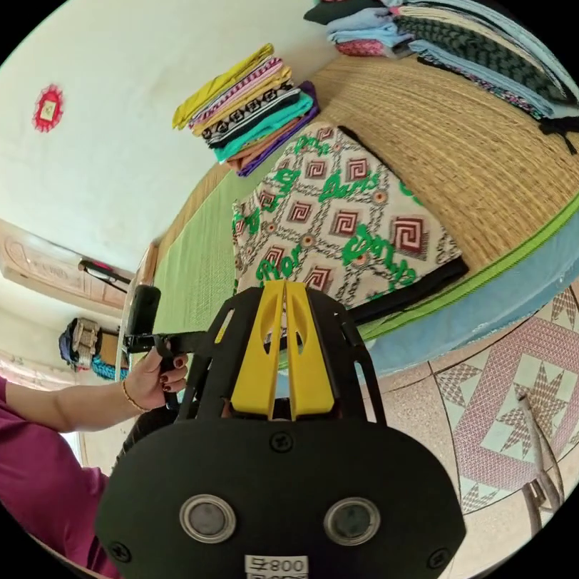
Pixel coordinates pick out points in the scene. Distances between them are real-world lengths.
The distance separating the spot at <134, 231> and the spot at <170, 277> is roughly 70.5 centimetres.
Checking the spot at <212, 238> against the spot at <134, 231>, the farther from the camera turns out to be the spot at <134, 231>.
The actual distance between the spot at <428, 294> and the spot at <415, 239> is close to 6.1 centimetres.
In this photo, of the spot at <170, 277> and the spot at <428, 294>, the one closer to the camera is the spot at <428, 294>.
